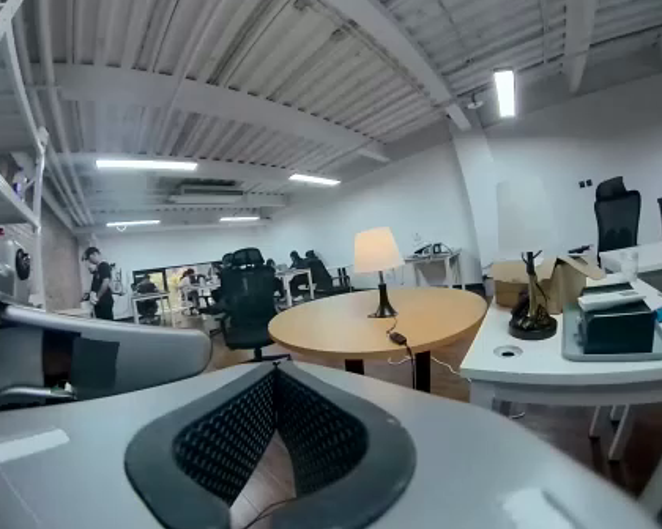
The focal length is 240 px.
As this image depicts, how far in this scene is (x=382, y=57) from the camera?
2.11 m

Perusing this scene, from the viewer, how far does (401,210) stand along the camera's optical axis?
15.500 feet

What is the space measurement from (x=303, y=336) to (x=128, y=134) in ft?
11.07

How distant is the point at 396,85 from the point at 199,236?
16.433ft

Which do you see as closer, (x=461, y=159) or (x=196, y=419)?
(x=196, y=419)

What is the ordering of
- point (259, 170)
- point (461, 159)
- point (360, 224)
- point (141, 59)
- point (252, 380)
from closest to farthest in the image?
point (252, 380) → point (141, 59) → point (461, 159) → point (259, 170) → point (360, 224)

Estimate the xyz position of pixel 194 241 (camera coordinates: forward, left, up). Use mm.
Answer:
(4999, 3214, 518)

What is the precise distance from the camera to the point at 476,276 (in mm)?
4084

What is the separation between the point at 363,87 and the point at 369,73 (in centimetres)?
26.9

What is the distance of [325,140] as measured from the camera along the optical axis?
3.41 meters

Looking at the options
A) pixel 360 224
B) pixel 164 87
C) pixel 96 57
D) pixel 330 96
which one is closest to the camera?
pixel 96 57

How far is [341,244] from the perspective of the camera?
5628mm

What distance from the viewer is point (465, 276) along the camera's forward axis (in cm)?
419.5

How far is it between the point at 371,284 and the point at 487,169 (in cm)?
319.7

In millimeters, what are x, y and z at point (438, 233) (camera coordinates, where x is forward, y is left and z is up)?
(4380, -2019, 542)

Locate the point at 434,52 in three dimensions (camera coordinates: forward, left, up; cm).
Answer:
(212.4, -132.6, 235.7)

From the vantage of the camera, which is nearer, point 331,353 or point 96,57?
point 331,353

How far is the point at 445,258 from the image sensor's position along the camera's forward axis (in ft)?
11.84

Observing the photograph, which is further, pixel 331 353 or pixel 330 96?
pixel 330 96

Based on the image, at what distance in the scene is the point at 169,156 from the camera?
9.933ft

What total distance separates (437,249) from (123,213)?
6.38 meters

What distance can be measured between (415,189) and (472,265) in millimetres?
1725

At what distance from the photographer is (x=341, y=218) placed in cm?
554.8
